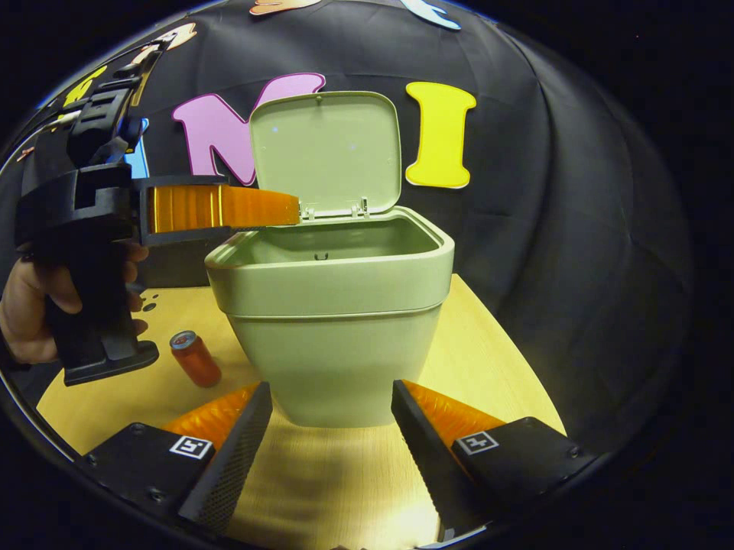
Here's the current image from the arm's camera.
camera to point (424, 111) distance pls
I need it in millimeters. ~385 millimeters
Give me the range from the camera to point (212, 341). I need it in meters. ~0.443 meters
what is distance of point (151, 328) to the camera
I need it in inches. ~18.1 inches
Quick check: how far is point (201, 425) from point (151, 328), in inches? ~25.4 inches
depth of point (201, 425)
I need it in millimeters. ~68 millimeters
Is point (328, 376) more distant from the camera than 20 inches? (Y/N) N
